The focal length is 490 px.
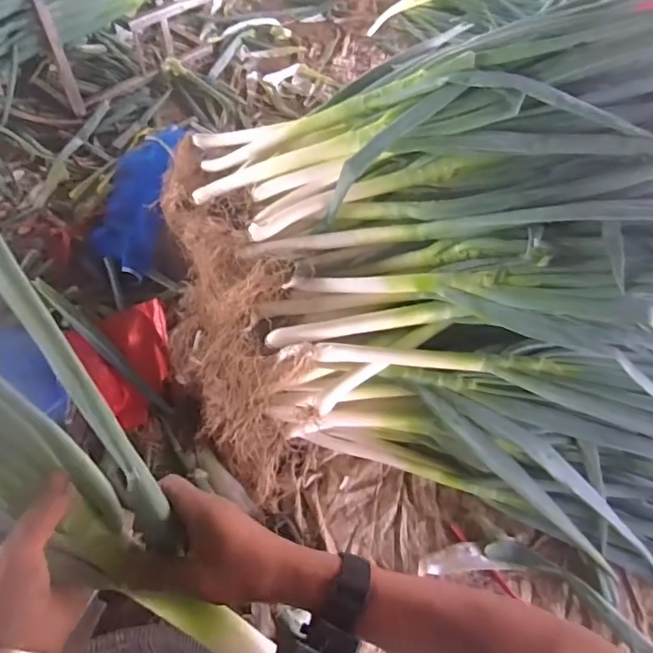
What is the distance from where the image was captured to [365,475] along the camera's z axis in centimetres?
88.4

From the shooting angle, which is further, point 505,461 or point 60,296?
point 60,296

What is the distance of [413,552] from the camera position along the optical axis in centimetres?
81.5

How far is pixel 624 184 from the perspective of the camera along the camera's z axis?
0.69 m

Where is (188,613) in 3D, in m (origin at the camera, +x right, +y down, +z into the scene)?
(-0.108, 0.224, 0.384)

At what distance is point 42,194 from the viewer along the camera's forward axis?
1154 millimetres

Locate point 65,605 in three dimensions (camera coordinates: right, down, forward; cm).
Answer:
(-17.8, 19.1, 33.6)

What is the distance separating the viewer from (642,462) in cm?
80.0

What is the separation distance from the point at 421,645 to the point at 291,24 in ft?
5.97

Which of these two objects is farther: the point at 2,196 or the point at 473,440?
the point at 2,196

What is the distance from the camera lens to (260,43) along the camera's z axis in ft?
5.21

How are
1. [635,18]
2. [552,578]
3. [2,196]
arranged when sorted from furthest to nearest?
[2,196] → [552,578] → [635,18]

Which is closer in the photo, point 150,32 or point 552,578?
point 552,578

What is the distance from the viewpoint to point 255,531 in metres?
0.37

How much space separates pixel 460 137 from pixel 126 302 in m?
0.70

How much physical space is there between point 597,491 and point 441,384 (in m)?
0.29

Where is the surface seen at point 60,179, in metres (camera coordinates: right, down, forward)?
(-0.634, -0.349, 1.175)

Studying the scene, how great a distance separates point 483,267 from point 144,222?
0.75 m

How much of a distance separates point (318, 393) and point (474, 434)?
240 millimetres

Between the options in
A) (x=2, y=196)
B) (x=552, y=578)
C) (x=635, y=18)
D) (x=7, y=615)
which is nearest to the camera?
(x=7, y=615)

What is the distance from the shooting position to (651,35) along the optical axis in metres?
0.71

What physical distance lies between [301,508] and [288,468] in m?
0.07

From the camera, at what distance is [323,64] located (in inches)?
61.21
